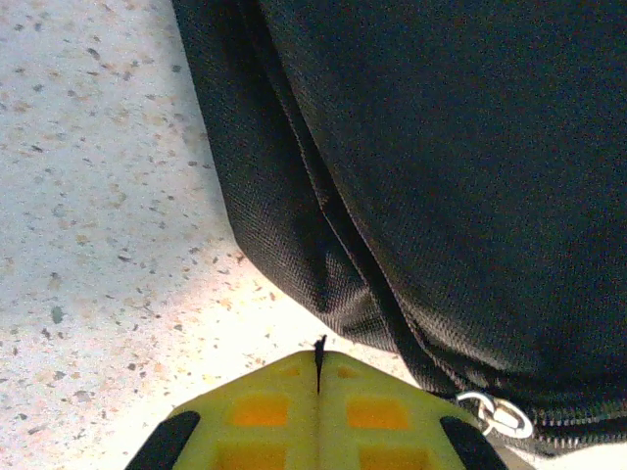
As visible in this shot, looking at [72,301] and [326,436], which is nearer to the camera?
[326,436]

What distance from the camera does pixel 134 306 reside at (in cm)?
13.0

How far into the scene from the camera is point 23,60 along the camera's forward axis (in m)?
0.12

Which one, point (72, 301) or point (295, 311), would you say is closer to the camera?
point (72, 301)

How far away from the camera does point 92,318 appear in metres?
0.13

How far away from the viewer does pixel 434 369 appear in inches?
4.43

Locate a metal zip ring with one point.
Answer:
(495, 414)

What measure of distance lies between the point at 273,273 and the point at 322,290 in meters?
0.02

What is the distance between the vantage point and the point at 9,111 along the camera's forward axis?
4.63 inches

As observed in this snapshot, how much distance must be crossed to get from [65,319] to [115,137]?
0.06 metres

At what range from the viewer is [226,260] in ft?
0.46

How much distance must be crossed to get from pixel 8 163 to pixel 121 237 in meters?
0.04

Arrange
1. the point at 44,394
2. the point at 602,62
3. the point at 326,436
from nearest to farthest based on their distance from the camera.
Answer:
the point at 326,436 → the point at 44,394 → the point at 602,62

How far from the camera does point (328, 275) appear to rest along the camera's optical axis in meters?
0.13

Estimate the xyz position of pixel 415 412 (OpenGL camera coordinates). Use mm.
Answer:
(17, -30, -65)

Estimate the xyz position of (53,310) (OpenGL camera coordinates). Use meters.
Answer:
(-0.085, -0.025, -0.123)

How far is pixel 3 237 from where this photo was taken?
11.8cm
